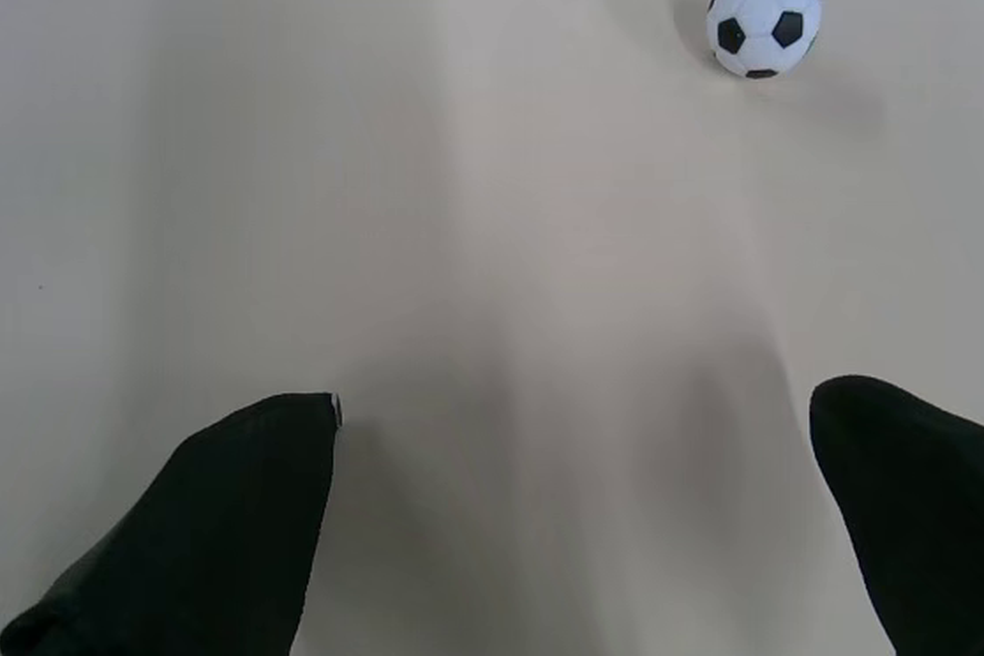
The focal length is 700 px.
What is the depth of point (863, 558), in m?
0.087
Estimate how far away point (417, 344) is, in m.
0.108
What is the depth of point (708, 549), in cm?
10.6
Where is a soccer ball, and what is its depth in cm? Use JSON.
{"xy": [764, 18], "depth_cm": 12.1}
